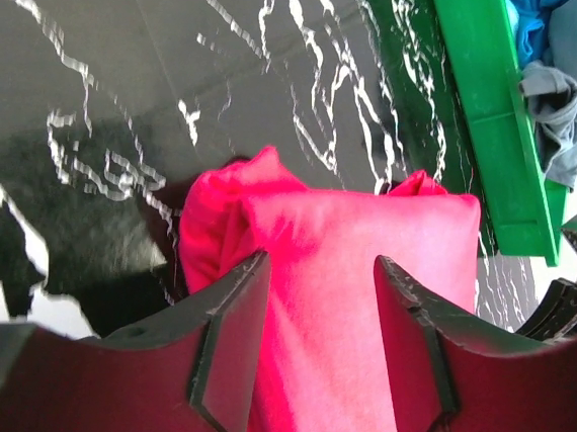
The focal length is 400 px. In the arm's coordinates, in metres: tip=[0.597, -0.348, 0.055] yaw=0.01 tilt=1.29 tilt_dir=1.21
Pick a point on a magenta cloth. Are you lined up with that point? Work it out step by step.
Magenta cloth: pixel (334, 232)
Going straight down, the gripper lands at: (300, 268)
Gap right in the image ≈ 0.017 m
Gap up in the image ≈ 0.017 m
Image right, in the arm's axes = (cos(yaw), sin(yaw)) = (cos(0.01), sin(0.01)) = (1.000, 0.010)
Image up, in the arm's axes = (-sin(yaw), cos(yaw)) = (-0.010, 1.000)
Move = gap right × image right + gap up × image up = 0.017 × (1.000, 0.010) + 0.017 × (-0.010, 1.000) = (0.017, 0.017) m
Goal = tip + move = (0.597, -0.348) + (0.017, 0.017) = (0.614, -0.331) m
Distance to move = √(0.017² + 0.017²) = 0.024 m
Lined up (within 0.02 m)? 0.024 ≥ 0.02, so no
